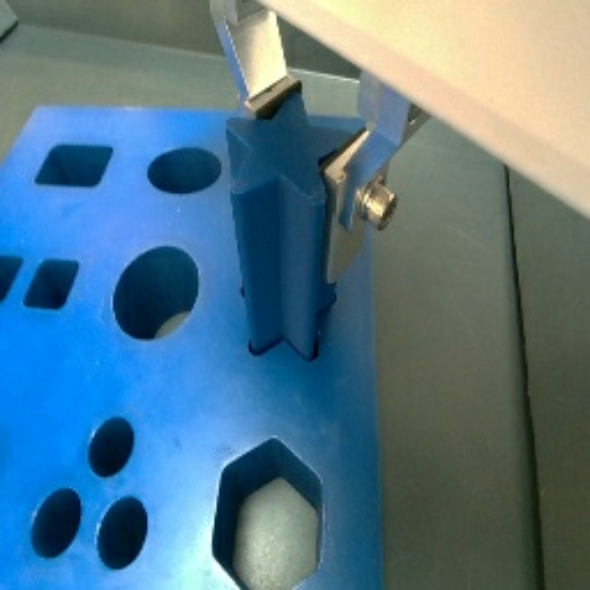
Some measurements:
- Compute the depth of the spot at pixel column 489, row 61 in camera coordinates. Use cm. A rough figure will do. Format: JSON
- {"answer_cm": 6}
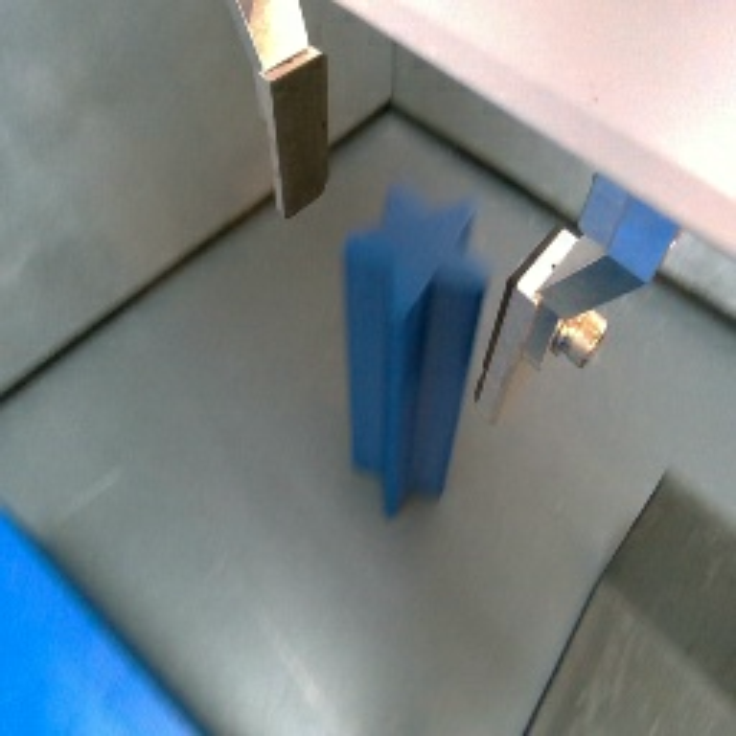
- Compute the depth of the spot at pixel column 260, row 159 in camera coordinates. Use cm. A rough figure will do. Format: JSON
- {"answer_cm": 29}
